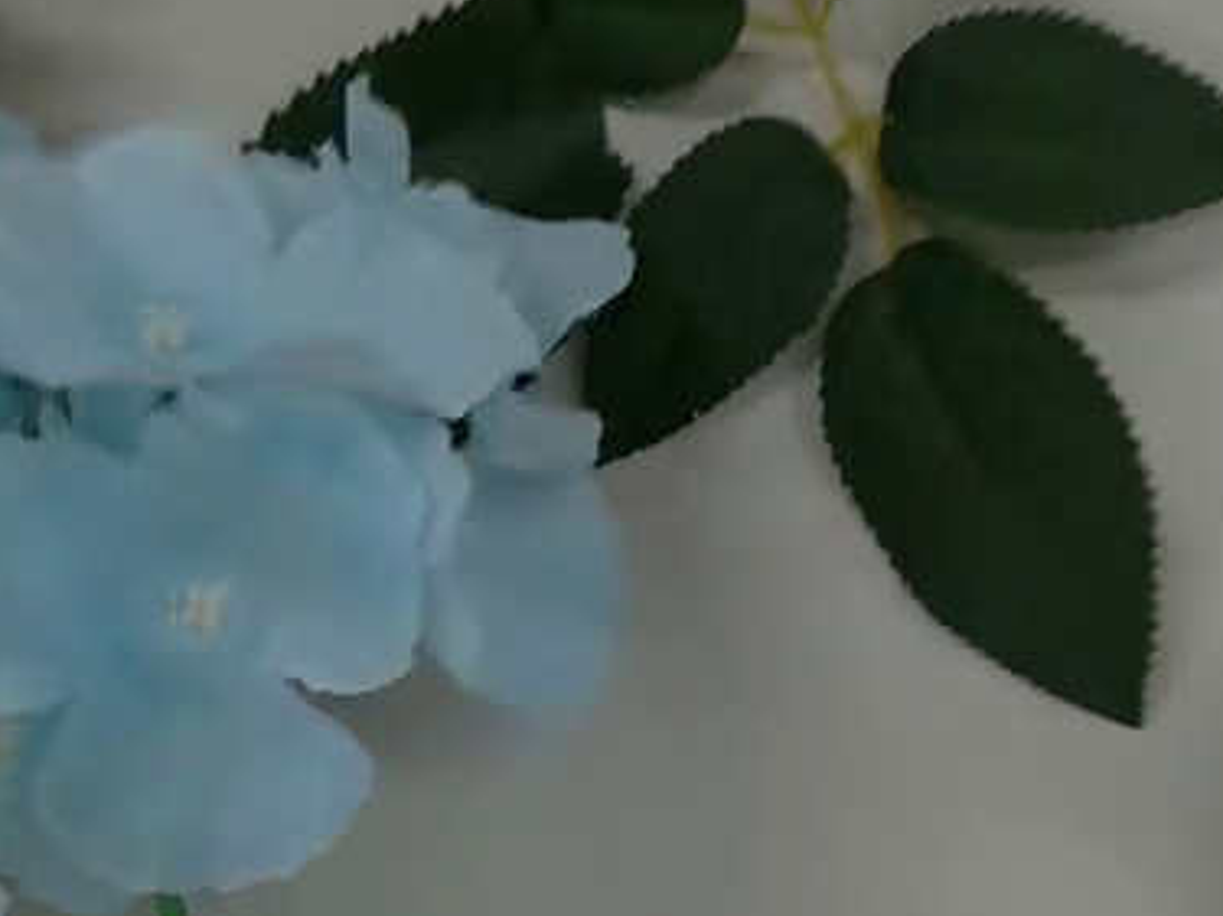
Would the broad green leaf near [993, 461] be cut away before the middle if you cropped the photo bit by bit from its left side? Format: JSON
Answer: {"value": "no"}
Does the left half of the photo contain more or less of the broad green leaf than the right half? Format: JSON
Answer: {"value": "less"}
